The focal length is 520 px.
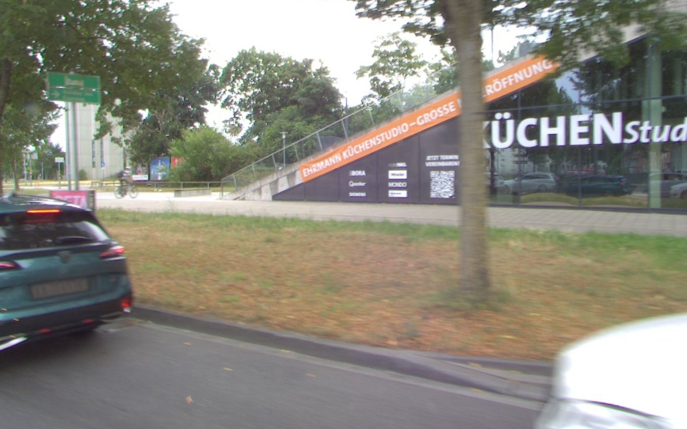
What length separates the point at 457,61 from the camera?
18.1 feet

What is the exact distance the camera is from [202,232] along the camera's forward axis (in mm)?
12627

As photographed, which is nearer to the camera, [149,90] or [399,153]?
[149,90]

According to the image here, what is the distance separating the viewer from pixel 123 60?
390 inches

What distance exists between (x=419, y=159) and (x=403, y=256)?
11977 millimetres

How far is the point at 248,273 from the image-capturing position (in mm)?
7904

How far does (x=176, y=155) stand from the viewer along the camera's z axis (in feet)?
187

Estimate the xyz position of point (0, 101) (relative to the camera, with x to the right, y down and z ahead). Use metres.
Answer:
(-7.04, -2.23, 10.81)

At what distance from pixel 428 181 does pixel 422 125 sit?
82.8 inches

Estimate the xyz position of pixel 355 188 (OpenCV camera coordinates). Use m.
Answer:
(0.52, -1.08, 22.44)

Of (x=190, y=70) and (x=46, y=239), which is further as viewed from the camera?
(x=190, y=70)

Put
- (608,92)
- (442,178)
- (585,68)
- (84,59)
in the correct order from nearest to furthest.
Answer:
1. (585,68)
2. (84,59)
3. (442,178)
4. (608,92)

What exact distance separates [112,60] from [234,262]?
202 inches

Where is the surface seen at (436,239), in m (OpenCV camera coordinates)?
(1.94, 0.51, 10.90)

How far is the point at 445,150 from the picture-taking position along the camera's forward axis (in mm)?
19816

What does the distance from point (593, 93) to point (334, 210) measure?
15984 millimetres

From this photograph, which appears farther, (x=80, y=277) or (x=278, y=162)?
(x=278, y=162)

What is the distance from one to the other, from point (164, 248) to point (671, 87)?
81.1 ft

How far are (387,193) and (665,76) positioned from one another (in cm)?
1478

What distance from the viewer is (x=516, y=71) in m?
17.9

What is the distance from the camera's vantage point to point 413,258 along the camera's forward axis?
29.2ft

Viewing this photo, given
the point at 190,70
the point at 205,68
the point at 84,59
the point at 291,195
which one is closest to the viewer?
the point at 84,59

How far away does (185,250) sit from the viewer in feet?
32.6
